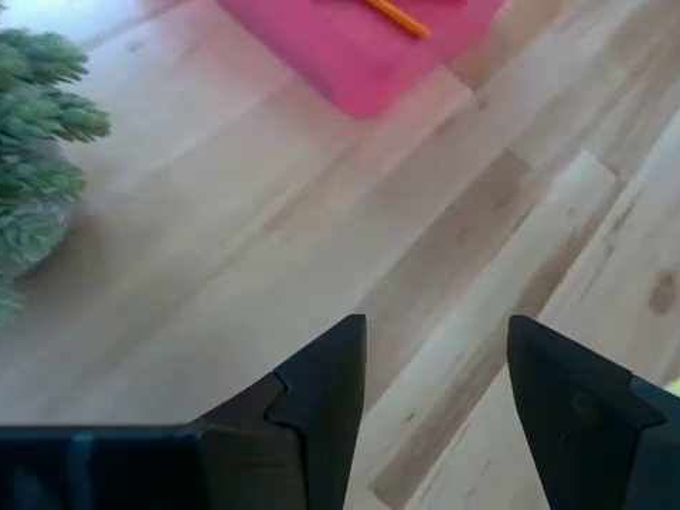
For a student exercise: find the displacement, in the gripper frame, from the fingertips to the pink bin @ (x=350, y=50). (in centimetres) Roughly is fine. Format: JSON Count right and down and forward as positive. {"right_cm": -4, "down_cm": -8, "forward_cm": 19}
